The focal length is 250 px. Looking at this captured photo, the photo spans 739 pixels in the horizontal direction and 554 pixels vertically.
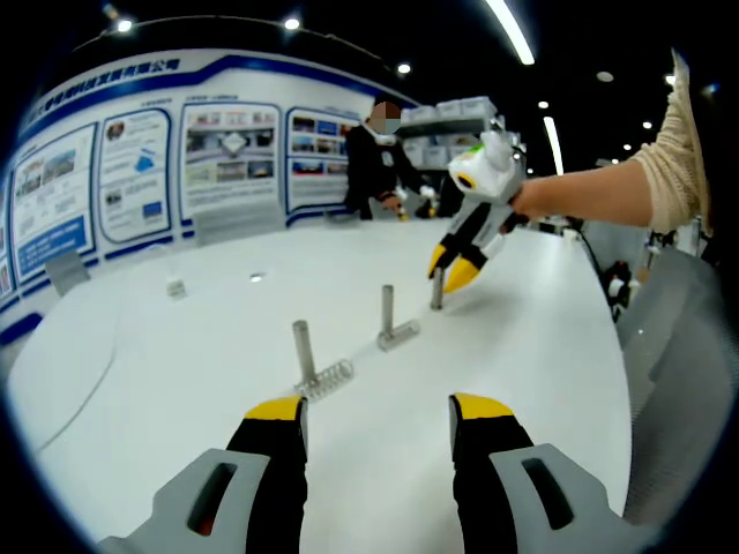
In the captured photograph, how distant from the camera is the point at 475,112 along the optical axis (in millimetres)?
1703

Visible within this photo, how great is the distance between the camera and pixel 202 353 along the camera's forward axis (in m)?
0.208

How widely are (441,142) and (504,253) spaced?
306.8cm

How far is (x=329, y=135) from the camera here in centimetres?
220.5

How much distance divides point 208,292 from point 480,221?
45.0cm

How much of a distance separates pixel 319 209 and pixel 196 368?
2.394 m

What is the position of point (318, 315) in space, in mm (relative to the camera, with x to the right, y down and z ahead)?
(-70, 40, 301)

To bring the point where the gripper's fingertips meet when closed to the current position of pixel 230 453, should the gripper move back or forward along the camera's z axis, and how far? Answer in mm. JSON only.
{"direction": "back", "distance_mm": 61}

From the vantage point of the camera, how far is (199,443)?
0.110 meters

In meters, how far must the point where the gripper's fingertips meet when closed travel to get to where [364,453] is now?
0.050

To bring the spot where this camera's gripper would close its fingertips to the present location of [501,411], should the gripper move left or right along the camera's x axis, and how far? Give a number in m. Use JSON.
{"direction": "right", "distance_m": 0.047}

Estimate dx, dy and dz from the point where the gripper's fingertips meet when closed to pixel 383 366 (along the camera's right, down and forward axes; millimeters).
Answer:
(6, 16, 96)

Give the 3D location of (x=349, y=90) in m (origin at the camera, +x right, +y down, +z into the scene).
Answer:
(-0.281, -2.202, 2.155)

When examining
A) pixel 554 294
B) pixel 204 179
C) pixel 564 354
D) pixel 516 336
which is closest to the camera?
pixel 564 354

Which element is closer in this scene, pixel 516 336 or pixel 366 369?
pixel 366 369

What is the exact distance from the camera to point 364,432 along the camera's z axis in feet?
0.471

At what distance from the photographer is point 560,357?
199mm

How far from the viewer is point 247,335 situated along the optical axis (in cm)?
25.0

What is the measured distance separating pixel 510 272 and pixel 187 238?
6.956 feet

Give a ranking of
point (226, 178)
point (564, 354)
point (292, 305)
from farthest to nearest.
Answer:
point (226, 178) > point (292, 305) > point (564, 354)

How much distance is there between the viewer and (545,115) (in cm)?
271.7

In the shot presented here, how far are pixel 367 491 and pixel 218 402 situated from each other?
13.4cm

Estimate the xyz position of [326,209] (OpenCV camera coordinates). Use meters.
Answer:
(-0.498, -0.773, 2.448)

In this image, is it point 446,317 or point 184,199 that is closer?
point 446,317

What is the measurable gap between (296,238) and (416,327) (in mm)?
702

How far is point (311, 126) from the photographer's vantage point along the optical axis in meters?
2.028

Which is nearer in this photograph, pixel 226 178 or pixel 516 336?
pixel 516 336
